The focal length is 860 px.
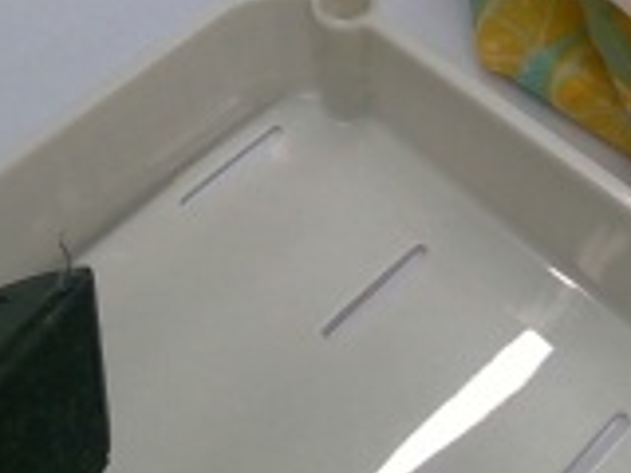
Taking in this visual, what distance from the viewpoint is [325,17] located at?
209 mm

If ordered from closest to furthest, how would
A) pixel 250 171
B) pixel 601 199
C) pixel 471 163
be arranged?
pixel 601 199 < pixel 471 163 < pixel 250 171

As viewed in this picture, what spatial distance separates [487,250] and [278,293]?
53 mm

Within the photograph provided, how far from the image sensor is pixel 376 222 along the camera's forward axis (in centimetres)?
21.9

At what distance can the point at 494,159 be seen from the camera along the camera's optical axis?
0.202 meters

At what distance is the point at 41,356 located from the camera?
0.082 metres

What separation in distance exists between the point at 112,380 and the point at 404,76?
0.101 meters

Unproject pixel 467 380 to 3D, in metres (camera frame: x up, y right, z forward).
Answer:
(-0.033, 0.035, 0.195)

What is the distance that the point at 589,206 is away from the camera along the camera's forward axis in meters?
0.186

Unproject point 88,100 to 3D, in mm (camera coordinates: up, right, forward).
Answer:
(32, -53, 205)

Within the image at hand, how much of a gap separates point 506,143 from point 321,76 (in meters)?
0.060

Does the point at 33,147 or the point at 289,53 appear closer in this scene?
the point at 33,147

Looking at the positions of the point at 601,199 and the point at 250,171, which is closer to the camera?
the point at 601,199

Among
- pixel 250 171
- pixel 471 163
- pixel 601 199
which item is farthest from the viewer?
pixel 250 171

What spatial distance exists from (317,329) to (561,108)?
0.090m

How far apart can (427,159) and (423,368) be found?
58 millimetres

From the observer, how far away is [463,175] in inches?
8.52

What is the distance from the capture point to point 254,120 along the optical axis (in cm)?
23.8

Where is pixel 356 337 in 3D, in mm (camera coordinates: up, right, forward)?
(-24, 10, 203)

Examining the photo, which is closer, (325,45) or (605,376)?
(605,376)

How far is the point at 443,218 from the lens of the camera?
217 millimetres

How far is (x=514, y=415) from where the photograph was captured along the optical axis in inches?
7.48

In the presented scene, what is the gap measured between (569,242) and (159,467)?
0.354 feet
